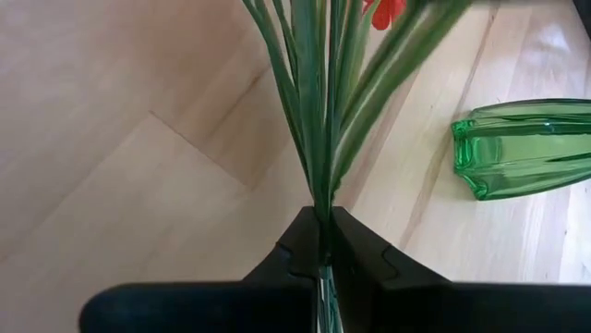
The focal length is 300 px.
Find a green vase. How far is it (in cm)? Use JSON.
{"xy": [522, 140], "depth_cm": 17.2}
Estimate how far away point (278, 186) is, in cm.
12.0
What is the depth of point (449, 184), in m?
0.19
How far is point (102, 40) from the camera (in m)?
0.09
